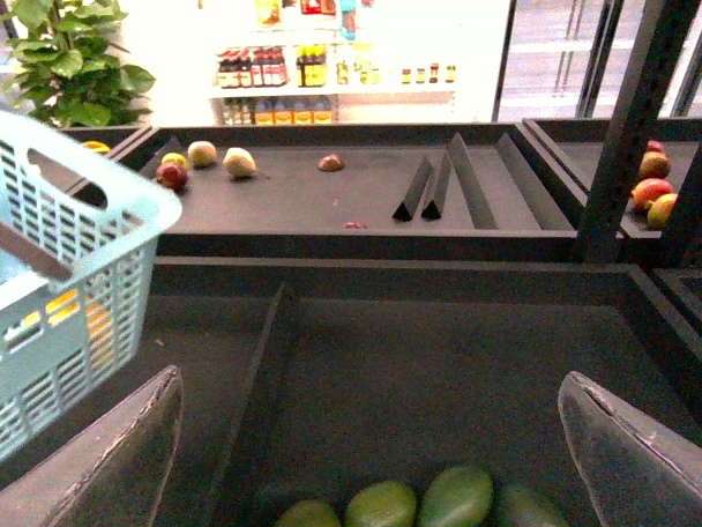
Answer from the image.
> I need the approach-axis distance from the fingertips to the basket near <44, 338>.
About 0.194 metres along the axis.
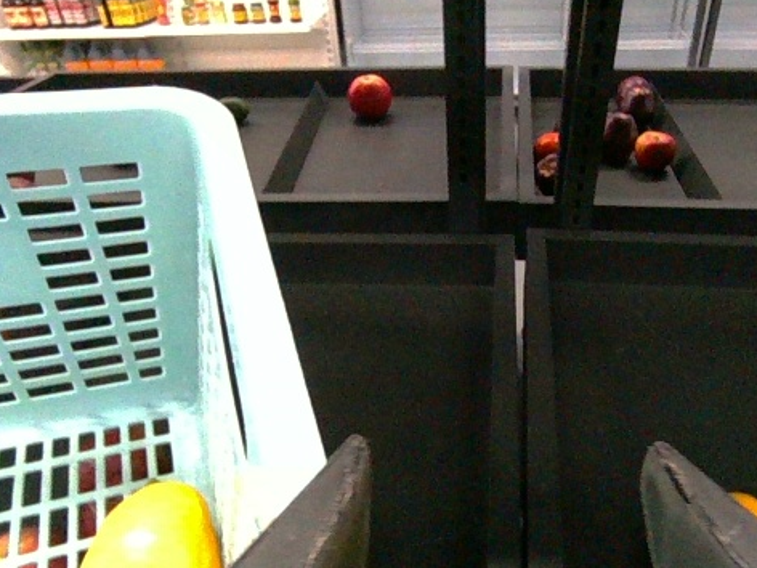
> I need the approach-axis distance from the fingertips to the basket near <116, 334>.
About 0.230 metres along the axis.
